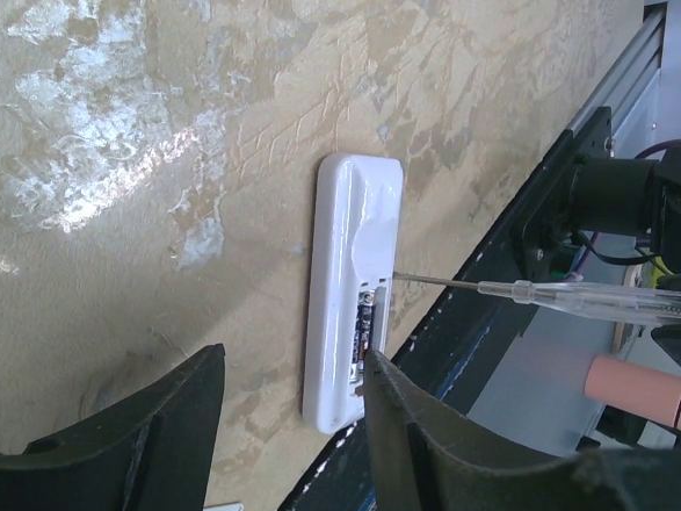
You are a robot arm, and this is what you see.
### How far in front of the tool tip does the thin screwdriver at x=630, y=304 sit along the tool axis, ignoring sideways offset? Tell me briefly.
2.1 cm from the fingertips.

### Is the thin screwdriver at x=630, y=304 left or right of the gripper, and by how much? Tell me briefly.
About 12.2 cm to the right, I think.

